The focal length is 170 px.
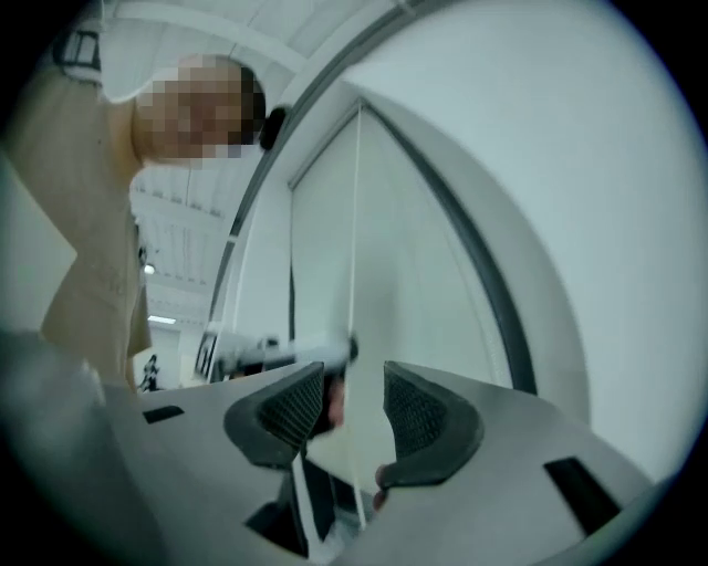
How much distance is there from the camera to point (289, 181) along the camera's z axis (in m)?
1.153

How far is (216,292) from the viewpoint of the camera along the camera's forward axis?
8.866 ft

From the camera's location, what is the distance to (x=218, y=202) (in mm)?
1439

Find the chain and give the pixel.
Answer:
(354,229)

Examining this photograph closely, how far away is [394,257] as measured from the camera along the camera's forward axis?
446mm

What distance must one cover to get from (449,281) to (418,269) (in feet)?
0.266

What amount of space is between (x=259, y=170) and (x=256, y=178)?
0.304 ft

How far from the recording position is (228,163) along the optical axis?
1.118 metres

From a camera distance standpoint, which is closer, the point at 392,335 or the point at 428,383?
the point at 428,383

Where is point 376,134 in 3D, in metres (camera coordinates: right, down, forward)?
(0.118, -0.650, 0.600)

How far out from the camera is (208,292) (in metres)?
2.755

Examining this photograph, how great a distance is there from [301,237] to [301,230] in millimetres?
50

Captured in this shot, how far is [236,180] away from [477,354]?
201.8cm

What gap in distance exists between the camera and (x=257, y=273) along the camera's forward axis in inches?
28.93

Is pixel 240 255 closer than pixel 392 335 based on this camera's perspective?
No

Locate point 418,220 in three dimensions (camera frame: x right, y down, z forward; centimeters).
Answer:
(18.1, -15.9, 41.2)

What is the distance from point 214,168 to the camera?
1114 millimetres

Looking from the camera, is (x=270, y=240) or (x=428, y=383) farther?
(x=270, y=240)
